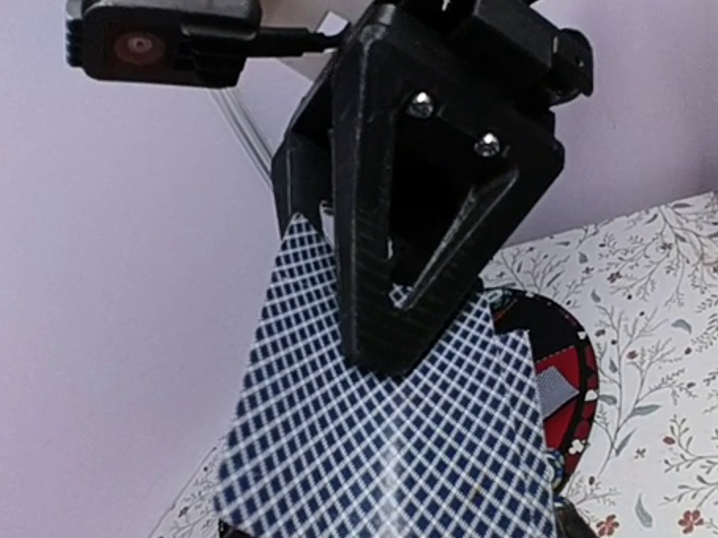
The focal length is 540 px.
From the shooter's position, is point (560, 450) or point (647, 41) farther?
point (647, 41)

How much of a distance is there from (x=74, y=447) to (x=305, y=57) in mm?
634

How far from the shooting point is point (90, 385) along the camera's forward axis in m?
0.640

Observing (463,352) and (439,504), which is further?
(463,352)

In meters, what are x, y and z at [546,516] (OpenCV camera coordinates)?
(0.031, 0.042, 0.081)

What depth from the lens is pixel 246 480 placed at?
8.6 centimetres

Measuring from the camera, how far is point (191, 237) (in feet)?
2.697

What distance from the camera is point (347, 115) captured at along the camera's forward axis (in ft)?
0.415

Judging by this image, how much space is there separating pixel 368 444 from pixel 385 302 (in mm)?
34

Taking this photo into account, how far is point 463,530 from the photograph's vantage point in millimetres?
83

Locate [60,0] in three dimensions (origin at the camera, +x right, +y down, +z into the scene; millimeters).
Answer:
(-477, -412, 687)

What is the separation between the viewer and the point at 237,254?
0.888m

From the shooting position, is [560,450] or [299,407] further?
[560,450]

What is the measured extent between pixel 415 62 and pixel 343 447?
0.090m

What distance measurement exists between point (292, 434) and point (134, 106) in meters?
0.816

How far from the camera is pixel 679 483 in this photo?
0.325 meters

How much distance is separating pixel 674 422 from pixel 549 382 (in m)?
0.139

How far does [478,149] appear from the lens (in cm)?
13.7

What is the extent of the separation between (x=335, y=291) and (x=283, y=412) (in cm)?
3.6

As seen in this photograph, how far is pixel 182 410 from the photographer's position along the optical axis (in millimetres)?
740

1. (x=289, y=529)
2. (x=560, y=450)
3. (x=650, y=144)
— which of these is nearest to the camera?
(x=289, y=529)

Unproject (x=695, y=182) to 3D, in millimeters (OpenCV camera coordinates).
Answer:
(486, -127, 669)

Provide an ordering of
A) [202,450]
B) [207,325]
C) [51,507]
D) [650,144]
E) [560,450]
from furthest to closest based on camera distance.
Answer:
[207,325], [202,450], [650,144], [51,507], [560,450]
